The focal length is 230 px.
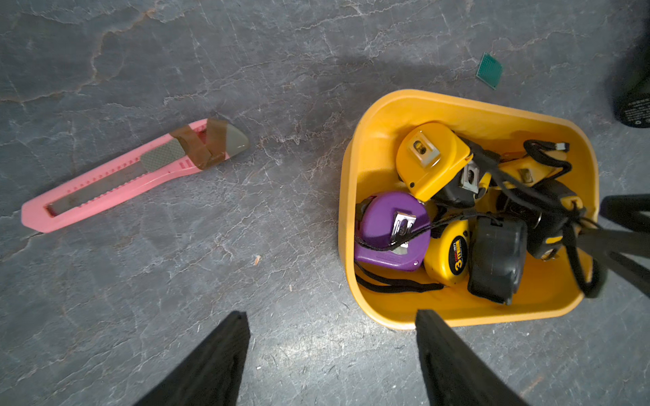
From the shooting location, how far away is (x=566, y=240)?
200mm

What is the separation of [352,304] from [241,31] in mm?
257

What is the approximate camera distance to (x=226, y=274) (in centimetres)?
19.7

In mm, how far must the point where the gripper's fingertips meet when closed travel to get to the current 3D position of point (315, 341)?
142

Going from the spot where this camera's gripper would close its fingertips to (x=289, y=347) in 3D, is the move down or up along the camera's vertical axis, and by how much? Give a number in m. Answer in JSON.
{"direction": "down", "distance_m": 0.079}

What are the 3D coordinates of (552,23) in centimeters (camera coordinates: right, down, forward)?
(28.8, -20.9, 28.9)

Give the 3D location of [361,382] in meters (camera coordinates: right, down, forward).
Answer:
(0.035, 0.171, 0.226)

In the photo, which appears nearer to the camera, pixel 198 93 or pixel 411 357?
pixel 198 93

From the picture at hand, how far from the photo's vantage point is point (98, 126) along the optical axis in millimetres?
175

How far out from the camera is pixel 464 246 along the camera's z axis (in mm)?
222

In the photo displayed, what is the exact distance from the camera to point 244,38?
0.657ft

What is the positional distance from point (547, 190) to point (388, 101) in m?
0.174

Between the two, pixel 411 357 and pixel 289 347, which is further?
pixel 411 357

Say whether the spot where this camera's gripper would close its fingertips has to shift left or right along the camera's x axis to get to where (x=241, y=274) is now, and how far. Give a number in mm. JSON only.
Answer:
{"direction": "left", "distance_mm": 75}

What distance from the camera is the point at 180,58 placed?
7.41 inches

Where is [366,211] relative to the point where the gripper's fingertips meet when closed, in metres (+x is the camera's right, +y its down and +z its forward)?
(0.035, -0.040, 0.104)

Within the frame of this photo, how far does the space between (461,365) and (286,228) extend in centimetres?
16.6

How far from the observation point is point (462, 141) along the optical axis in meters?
0.191

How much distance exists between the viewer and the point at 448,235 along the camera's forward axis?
210mm

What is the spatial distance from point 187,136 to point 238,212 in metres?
0.069

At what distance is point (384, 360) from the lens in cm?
23.2

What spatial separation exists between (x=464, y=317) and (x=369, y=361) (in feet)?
0.346

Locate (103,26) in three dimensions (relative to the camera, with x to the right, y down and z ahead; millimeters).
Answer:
(-173, -125, 176)

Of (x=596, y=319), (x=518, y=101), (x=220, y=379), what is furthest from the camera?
(x=596, y=319)

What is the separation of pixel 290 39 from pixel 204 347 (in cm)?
22.8

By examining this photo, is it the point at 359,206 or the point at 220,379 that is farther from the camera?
the point at 359,206

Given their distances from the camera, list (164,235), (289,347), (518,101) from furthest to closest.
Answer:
(518,101), (289,347), (164,235)
